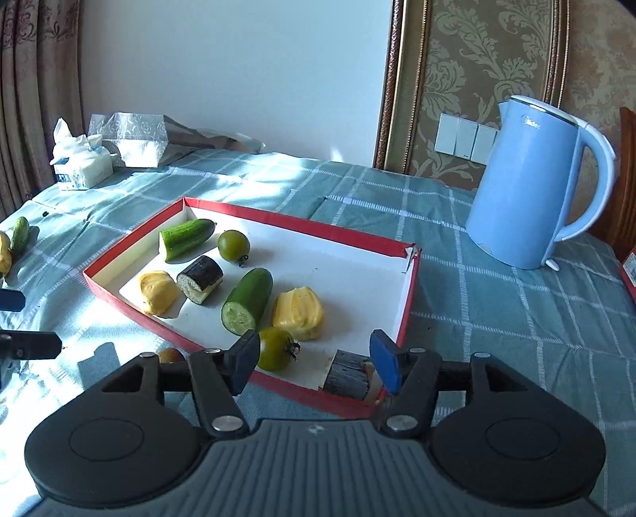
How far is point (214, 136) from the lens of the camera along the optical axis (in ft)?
2.106

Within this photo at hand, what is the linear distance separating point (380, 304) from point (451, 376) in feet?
0.673

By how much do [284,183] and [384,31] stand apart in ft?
1.370

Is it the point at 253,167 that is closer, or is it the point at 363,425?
the point at 363,425

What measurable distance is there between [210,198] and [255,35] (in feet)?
1.638

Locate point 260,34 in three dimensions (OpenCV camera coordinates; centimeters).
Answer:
(-13.9, -58.7, 58.0)

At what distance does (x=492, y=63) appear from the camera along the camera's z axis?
43.6cm

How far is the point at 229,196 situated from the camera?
1.512 feet

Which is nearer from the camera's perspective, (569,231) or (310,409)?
(310,409)

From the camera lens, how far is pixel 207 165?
57.4 cm

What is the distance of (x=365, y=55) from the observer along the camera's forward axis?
533mm

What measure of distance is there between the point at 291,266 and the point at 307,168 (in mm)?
317

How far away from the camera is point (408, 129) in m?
0.580

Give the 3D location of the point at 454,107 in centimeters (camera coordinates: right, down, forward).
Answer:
(29.9, -33.9, 52.3)

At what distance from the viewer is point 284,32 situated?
1.843ft

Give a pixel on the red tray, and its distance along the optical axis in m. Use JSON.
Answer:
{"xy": [400, 318], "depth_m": 0.247}

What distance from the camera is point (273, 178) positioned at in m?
0.523

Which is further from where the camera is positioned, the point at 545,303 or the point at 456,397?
the point at 545,303
